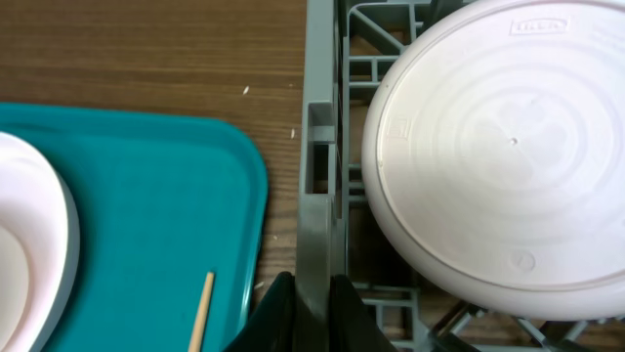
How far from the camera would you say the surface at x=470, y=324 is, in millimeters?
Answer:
Roughly 164 mm.
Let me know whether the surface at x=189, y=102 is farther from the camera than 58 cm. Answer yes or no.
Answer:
No.
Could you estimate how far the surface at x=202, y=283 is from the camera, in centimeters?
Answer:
Around 19.0 cm.
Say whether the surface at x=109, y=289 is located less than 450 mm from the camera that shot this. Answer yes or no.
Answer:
Yes.
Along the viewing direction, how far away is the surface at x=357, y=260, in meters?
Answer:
0.183 m, roughly.
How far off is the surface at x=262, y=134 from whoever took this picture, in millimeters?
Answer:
The camera is 220 mm from the surface at x=262, y=134.
